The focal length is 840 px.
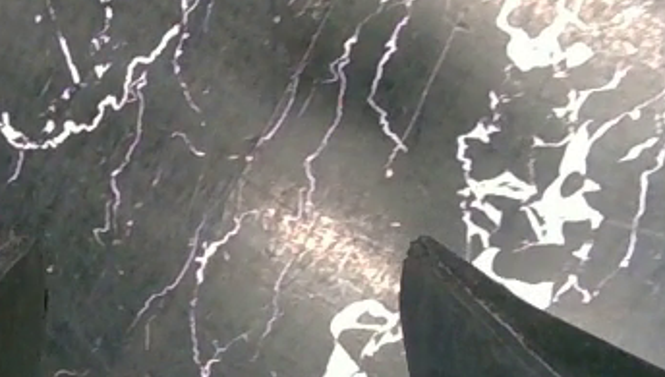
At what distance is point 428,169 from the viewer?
0.284 metres

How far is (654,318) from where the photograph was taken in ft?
0.942

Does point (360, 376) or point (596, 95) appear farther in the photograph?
point (360, 376)

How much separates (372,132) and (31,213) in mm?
129

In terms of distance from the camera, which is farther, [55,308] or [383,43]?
[55,308]

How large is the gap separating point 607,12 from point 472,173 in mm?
65

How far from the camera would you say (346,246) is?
0.292m

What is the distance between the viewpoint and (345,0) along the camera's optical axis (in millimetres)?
275

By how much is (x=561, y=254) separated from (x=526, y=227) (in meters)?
0.014

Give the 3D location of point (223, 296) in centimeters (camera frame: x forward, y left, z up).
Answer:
(30.1, 4.0, -3.9)

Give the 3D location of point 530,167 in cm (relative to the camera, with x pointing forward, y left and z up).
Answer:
(28.1, -6.3, 0.7)

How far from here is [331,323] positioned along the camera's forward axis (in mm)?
299

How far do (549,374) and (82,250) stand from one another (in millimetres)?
243

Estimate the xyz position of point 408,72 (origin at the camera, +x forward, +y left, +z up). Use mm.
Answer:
(278, -24, 38)

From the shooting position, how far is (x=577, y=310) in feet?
0.948

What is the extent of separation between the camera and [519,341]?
9.9 cm

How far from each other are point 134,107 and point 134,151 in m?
0.016

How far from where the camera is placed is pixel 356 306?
0.973ft

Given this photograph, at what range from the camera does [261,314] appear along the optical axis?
0.301 m

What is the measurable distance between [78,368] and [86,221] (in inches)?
2.29

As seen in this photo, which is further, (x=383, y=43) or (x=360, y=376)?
(x=360, y=376)
